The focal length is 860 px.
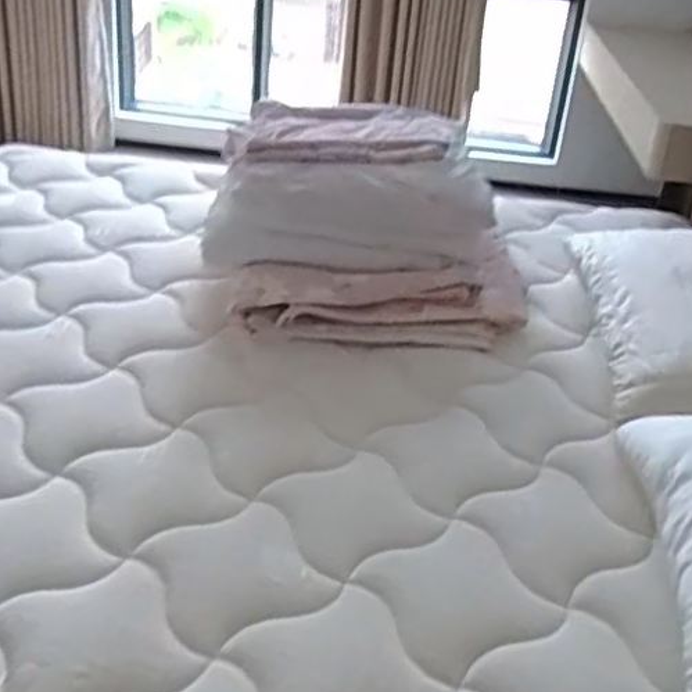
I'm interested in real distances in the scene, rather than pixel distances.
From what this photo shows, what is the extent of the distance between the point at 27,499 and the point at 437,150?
1.03 metres

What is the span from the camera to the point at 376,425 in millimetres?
1511

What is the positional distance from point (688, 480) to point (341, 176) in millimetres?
852

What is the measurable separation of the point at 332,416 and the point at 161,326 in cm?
41.5

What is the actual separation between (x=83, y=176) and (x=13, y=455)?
3.586ft

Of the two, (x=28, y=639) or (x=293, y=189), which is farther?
(x=293, y=189)

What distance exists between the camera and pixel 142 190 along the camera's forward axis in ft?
7.34

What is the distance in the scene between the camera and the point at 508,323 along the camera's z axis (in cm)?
172.0

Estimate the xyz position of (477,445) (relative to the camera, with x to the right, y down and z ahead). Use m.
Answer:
(0.220, 0.158, 1.458)

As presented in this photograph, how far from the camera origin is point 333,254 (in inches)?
67.23

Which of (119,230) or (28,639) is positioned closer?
(28,639)

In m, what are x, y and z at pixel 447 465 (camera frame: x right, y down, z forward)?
(0.165, 0.185, 1.423)

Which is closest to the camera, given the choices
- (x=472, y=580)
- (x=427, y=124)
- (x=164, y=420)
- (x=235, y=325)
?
(x=472, y=580)

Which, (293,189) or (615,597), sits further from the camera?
(293,189)

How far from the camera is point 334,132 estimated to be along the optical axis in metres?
1.82

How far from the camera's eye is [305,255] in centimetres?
171.9

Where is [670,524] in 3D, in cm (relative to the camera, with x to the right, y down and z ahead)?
(44.2, 23.6, 120.5)

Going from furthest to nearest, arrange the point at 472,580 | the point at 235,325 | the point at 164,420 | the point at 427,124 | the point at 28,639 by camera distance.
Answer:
the point at 427,124, the point at 235,325, the point at 164,420, the point at 472,580, the point at 28,639

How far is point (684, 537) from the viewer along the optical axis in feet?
3.84

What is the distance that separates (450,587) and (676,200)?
4.948 ft

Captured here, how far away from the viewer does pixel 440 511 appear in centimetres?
134.3

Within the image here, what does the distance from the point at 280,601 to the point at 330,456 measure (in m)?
0.29

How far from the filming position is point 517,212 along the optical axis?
2.35m
